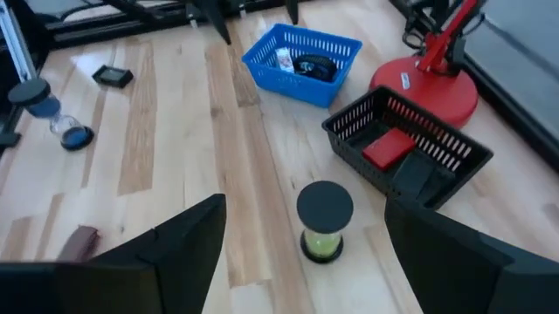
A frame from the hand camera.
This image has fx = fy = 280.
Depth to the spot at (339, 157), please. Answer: 37.9 centimetres
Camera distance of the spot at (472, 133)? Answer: 38.5 centimetres
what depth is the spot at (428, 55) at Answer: 37.1 centimetres
